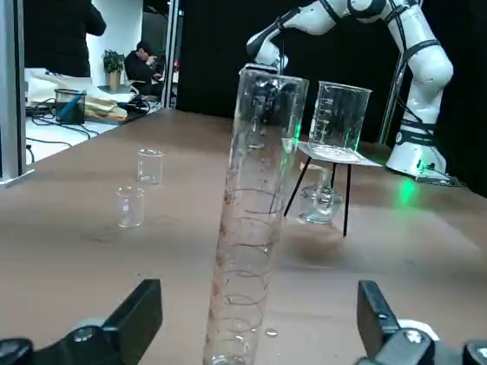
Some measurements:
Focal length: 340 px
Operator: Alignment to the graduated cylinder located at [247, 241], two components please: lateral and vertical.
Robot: 0.7 cm to the left, 1.7 cm up
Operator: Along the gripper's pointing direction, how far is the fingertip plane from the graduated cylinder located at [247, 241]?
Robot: 1.2 cm
